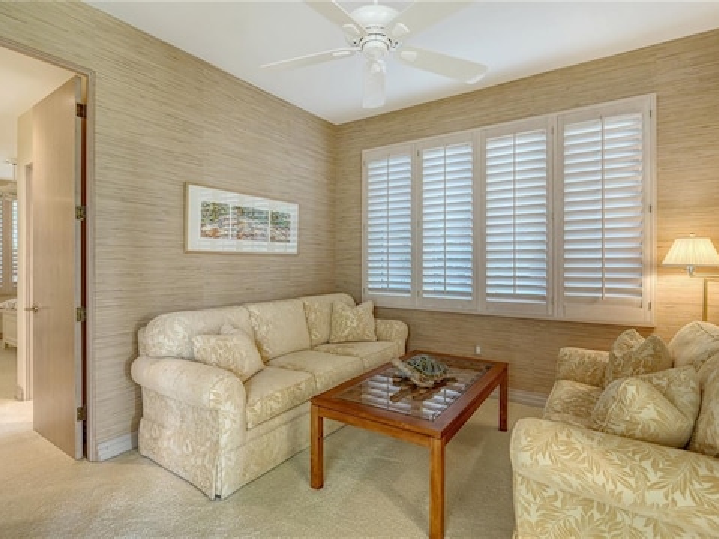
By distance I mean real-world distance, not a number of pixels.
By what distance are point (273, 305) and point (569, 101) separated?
320cm

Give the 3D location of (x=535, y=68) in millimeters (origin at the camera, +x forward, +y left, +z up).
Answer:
(3147, -1565, 1780)

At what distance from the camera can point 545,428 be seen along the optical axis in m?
1.33

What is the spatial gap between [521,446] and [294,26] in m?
2.92

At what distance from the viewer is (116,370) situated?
2.63 metres

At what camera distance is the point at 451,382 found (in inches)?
95.5

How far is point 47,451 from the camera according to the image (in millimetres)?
2693

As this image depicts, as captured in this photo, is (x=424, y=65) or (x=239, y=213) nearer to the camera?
(x=424, y=65)

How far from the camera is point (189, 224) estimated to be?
305 centimetres

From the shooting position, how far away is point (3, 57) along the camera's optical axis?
2752mm

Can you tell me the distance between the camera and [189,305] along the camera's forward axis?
308cm

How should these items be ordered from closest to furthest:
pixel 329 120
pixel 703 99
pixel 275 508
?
pixel 275 508
pixel 703 99
pixel 329 120

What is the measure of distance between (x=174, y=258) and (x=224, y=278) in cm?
49

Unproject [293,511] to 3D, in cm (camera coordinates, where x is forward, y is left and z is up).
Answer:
(197, 35, -129)

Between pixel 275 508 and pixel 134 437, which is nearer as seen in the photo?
pixel 275 508

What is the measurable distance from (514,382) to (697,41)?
3109 mm

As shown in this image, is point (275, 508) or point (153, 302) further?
point (153, 302)

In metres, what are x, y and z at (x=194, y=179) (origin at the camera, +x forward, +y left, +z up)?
(3.09, 1.35, 0.74)

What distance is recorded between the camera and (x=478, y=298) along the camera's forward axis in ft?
11.7

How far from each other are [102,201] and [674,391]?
130 inches

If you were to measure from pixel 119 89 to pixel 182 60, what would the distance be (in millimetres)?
605

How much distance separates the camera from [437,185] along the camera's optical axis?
12.5ft

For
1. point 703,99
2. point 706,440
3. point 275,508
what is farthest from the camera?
point 703,99
